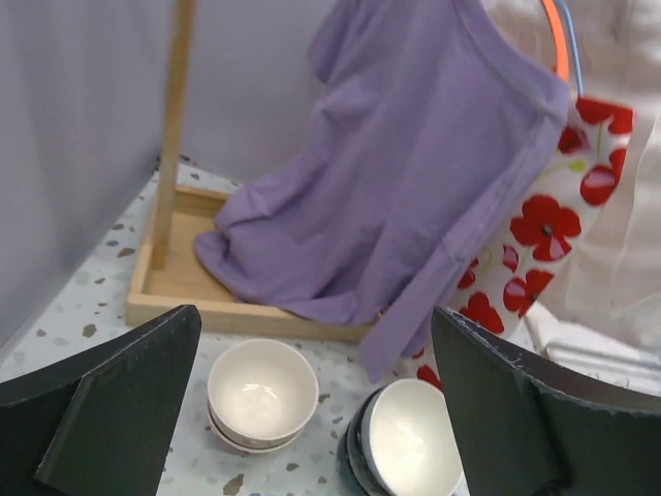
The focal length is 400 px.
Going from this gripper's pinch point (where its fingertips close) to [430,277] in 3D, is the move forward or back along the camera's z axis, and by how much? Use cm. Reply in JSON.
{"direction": "forward", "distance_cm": 22.1}

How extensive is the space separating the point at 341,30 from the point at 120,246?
442mm

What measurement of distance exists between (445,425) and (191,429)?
0.928ft

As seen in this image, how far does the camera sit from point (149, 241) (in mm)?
538

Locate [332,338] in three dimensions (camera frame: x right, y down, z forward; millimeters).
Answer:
(-7, 127, 590)

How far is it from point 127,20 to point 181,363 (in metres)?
0.557

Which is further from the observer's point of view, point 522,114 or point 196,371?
point 196,371

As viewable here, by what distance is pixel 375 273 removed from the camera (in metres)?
0.455

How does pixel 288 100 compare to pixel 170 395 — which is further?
pixel 288 100

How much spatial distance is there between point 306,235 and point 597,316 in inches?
14.53

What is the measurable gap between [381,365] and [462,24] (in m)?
0.342

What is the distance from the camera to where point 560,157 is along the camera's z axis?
35.0cm

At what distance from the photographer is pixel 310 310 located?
0.533m

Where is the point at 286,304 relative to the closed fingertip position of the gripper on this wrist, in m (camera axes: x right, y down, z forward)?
(-0.060, 0.047, 0.394)

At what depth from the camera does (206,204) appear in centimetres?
66.0

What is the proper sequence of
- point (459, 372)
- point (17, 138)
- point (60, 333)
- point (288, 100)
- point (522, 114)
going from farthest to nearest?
point (288, 100)
point (60, 333)
point (17, 138)
point (522, 114)
point (459, 372)

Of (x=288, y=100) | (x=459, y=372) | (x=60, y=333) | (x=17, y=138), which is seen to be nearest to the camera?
(x=459, y=372)

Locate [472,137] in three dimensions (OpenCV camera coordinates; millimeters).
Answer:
(118, -99, 349)

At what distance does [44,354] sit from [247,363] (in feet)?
0.747

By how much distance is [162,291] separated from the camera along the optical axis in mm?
551

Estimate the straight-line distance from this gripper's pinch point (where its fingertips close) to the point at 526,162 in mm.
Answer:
231

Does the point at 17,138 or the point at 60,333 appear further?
the point at 60,333

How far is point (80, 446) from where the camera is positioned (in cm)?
7.9

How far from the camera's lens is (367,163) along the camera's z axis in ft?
1.560

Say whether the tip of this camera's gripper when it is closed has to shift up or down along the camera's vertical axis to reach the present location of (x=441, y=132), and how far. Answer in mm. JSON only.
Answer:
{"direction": "up", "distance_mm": 134}

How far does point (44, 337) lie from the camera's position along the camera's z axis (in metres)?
0.463

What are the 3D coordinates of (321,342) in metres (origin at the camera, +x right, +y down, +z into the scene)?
(-0.023, 0.133, 0.590)
